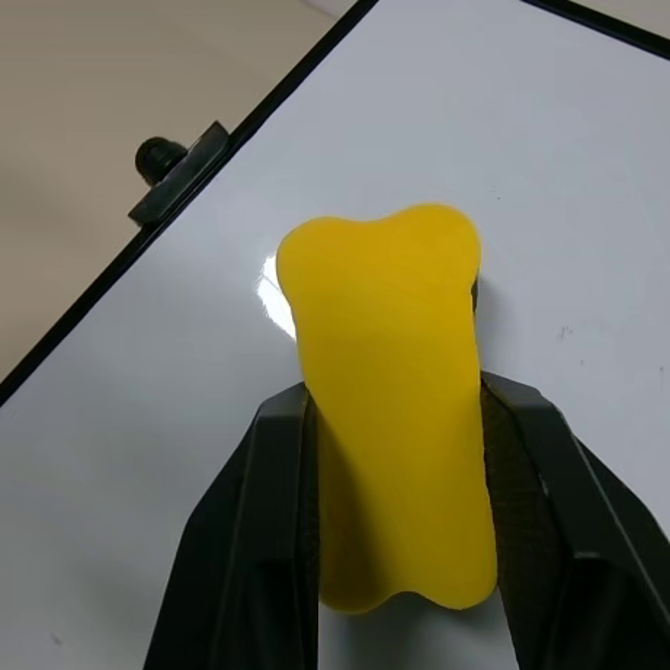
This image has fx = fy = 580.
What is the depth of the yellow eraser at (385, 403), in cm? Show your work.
Actual span ≈ 6.2 cm
Edges: (376, 219), (396, 592)
Span in the image = √((396 − 376)² + (592 − 219)²) = 374 px
Depth = focal length × actual span ÷ span in the image = 580 × 6.2 ÷ 374 = 9.6 cm
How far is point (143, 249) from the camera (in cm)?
12.9
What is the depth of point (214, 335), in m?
0.12
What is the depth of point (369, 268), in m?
0.10
